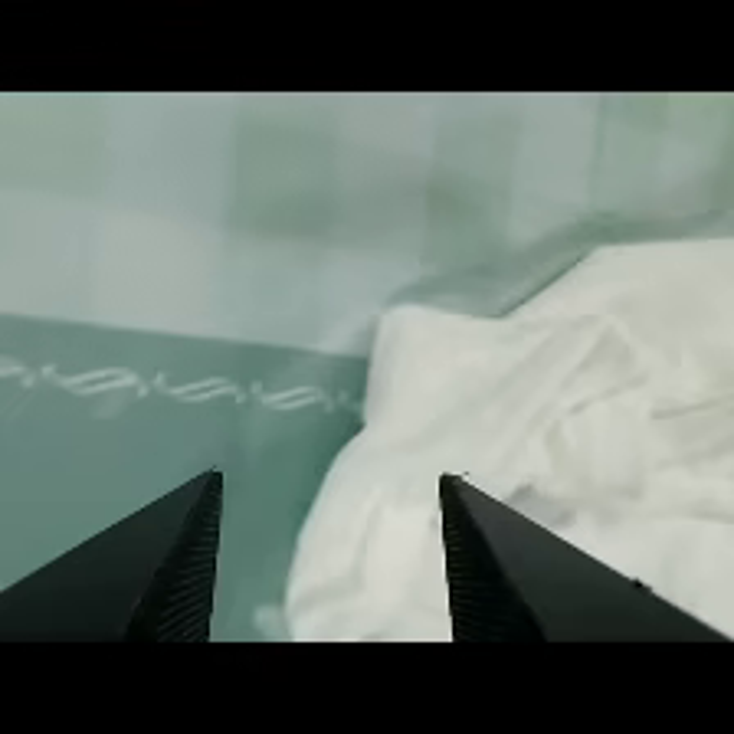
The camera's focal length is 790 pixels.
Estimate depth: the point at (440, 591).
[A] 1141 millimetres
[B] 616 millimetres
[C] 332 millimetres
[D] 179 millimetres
[C]
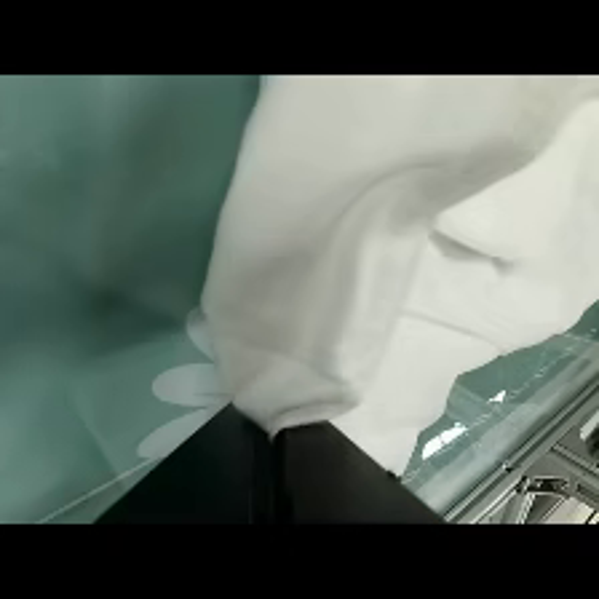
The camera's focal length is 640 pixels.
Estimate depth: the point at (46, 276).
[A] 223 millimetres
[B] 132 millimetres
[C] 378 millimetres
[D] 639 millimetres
[B]
